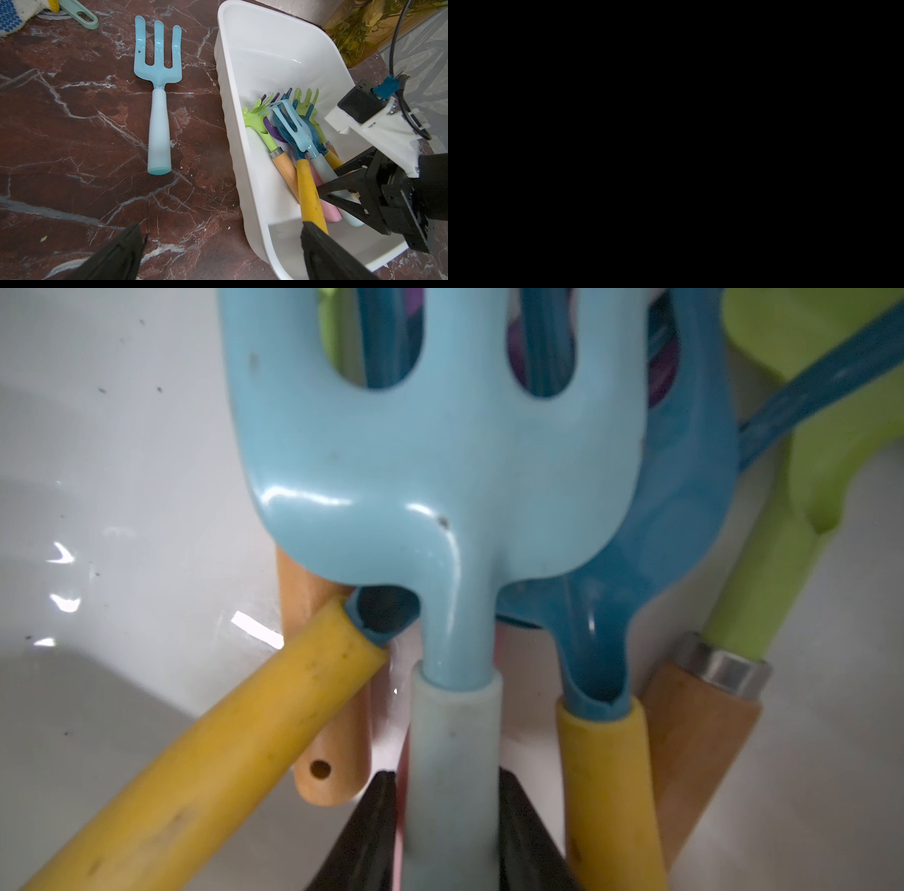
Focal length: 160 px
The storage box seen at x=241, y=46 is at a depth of 30cm.
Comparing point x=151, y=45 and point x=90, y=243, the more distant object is point x=151, y=45.
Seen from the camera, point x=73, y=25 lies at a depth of 21cm.
